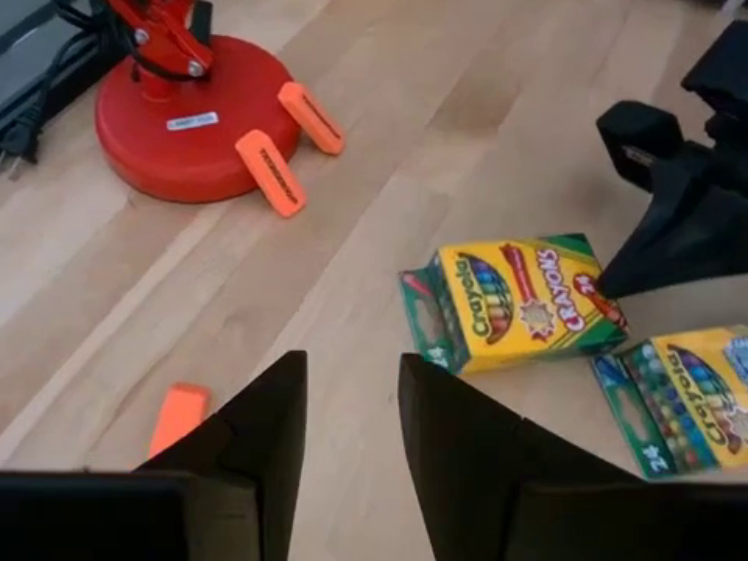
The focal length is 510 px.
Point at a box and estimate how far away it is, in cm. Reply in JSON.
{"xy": [505, 303], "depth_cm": 28.7}
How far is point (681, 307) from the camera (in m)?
0.320
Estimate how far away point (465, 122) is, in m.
0.391
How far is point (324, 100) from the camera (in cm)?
39.8
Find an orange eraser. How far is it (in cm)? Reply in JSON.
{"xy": [296, 100], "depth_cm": 34.4}
